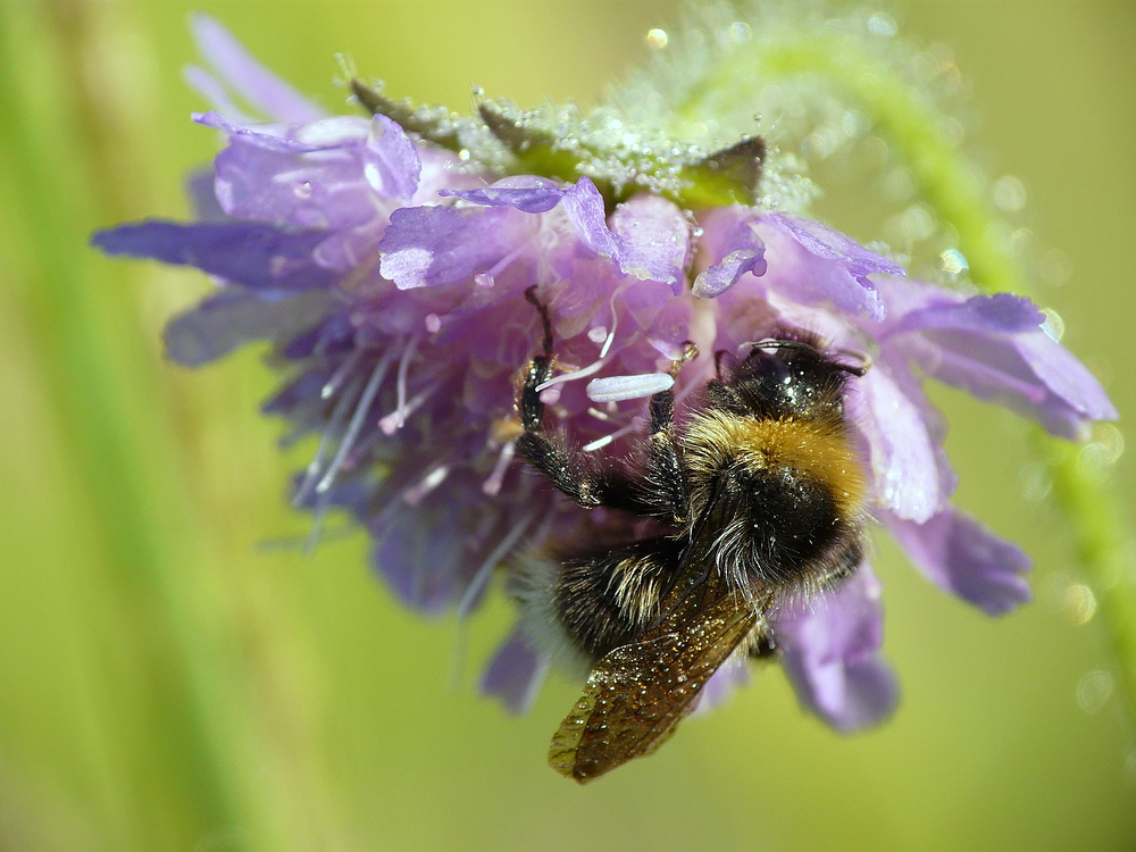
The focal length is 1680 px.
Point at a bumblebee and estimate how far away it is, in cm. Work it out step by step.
Location: (690, 537)
Edge pixels: (550, 762), (819, 347)
Apparent size = √((819 - 550)² + (762 - 347)²) = 495 px
Actual size ≈ 1.5 cm
Depth = focal length × actual size / apparent size = 1680 × 1.5 / 495 = 5.1 cm
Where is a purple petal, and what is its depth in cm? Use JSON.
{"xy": [227, 251], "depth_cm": 5.5}
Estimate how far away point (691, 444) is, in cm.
5.0
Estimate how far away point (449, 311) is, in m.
0.054
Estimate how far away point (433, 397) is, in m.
0.056
